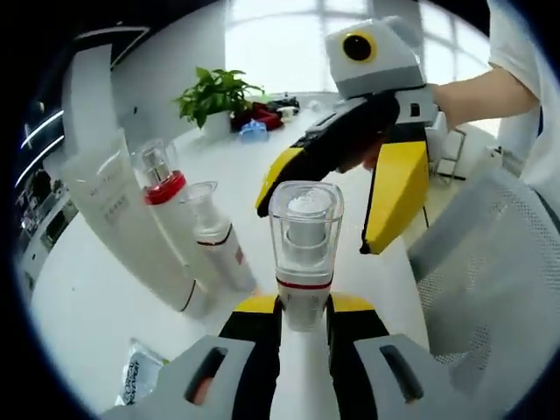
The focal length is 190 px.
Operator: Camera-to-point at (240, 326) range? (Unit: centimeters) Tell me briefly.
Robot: It's 7.0 centimeters away.
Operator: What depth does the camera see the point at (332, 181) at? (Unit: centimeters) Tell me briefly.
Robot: Approximately 36.7 centimeters.
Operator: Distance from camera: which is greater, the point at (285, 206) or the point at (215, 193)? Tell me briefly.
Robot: The more distant is the point at (215, 193).
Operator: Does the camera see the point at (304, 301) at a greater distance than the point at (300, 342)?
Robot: no
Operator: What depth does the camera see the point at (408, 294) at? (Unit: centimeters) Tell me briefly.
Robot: I'd estimate 16.7 centimeters.
